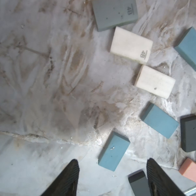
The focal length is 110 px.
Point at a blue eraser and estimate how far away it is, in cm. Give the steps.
Location: (114, 151)
Edge pixels: (104, 167), (122, 135)
Span in the image = sqrt((122 - 104)**2 + (167 - 135)**2) = 37 px
Actual span ~ 4.6 cm
Distance = focal length * actual span / span in the image = 110 * 4.6 / 37 = 13.7 cm
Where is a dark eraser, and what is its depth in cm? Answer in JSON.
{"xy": [138, 184], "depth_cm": 15.4}
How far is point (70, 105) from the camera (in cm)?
13.3
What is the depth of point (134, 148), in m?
0.15
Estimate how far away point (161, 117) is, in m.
0.14
